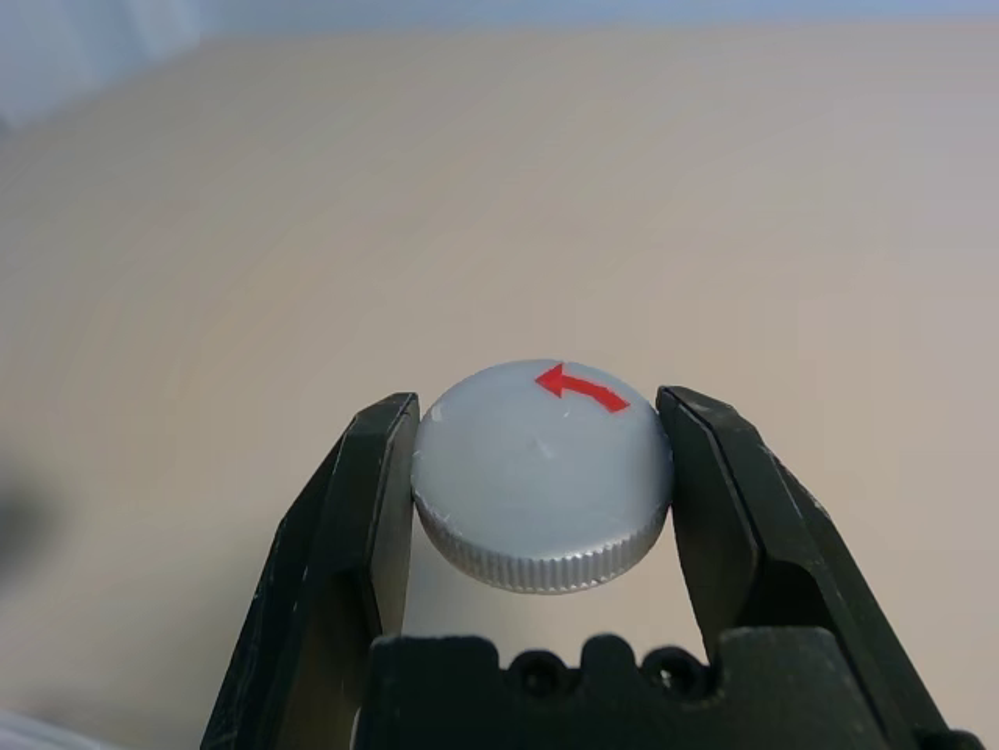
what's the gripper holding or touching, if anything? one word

cap

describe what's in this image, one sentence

A black two-finger gripper has its jaws around a round, silvery-grey cap with ridged sides and a curved red arrow on top, above a blurry beige surface.

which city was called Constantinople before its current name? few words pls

Istanbul, in Turkey

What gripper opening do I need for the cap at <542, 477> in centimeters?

4.8

